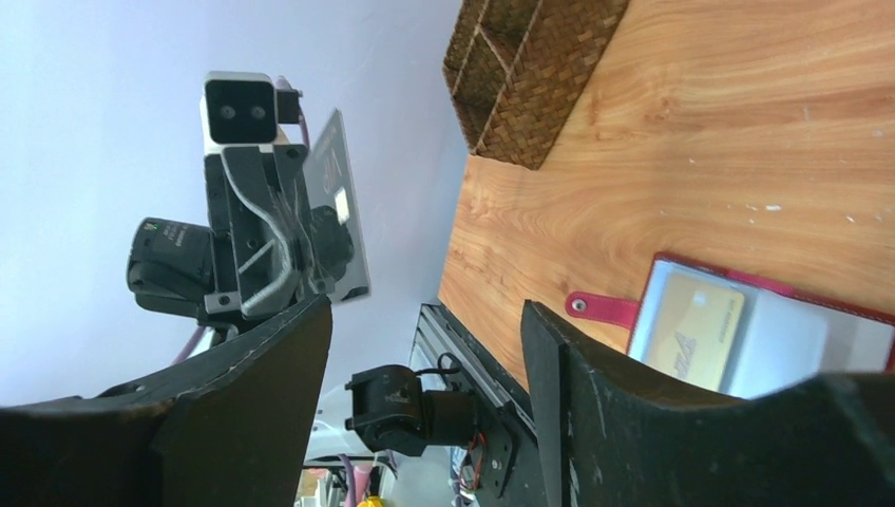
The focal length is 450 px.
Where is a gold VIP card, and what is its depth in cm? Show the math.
Position in the image: (700, 308)
Endpoints: (655, 319), (732, 342)
Span in pixels = √((732 - 655)² + (342 - 319)²) = 80 px
True span ≈ 5.1 cm
Distance from the camera = focal length · true span / span in pixels = 450 · 5.1 / 80 = 28.7 cm
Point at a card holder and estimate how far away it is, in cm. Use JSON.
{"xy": [797, 335], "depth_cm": 21.3}
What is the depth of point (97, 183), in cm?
64.4
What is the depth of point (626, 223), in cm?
35.9
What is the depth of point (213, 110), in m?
0.28
